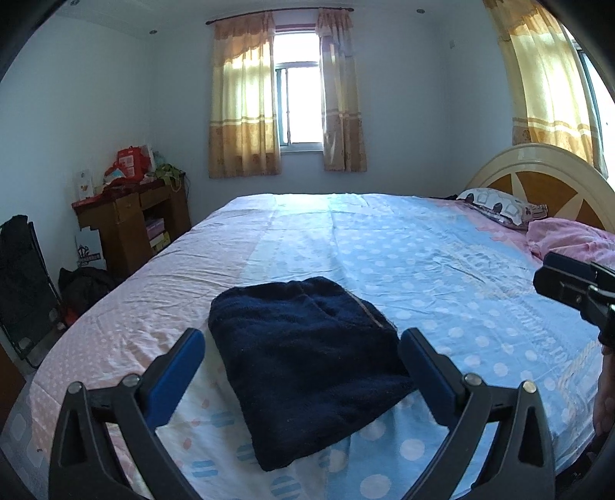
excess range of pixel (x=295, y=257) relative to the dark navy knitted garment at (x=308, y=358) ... 368 mm
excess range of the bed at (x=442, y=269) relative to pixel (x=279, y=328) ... 235 mm
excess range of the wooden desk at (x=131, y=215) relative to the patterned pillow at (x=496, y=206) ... 582 mm
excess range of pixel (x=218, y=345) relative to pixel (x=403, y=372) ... 40 mm
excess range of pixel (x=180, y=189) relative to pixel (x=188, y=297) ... 1724 mm
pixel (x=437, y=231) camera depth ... 772 mm
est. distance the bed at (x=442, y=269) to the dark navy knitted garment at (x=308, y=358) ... 454 mm
